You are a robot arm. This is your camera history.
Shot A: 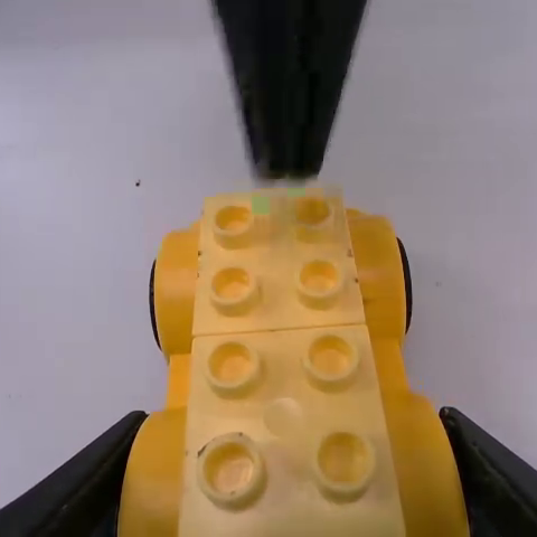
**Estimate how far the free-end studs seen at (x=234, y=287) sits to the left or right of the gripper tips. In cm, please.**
1.1 cm to the left, roughly.

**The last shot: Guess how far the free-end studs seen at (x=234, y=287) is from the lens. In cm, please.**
I'd estimate 8.4 cm.

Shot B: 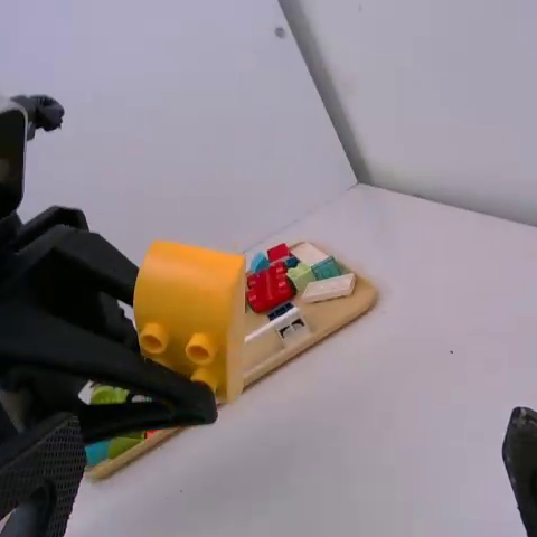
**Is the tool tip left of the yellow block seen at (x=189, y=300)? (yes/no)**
No

